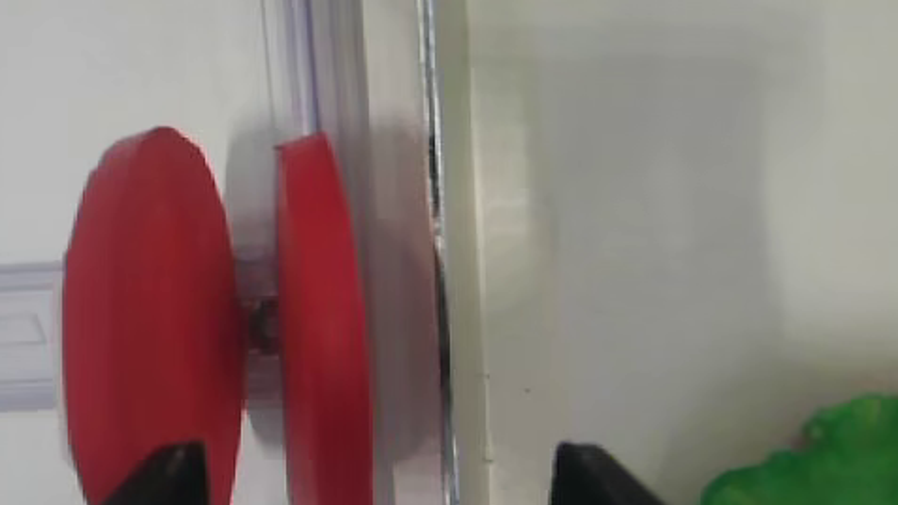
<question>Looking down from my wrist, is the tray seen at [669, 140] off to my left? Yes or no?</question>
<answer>no</answer>
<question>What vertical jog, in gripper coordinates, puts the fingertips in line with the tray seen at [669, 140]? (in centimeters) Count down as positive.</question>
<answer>-2.2</answer>
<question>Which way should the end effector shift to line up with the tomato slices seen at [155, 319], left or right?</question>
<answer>left</answer>
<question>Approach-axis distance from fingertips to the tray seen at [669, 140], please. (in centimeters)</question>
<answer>9.5</answer>
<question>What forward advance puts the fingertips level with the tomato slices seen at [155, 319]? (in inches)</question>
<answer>1.4</answer>
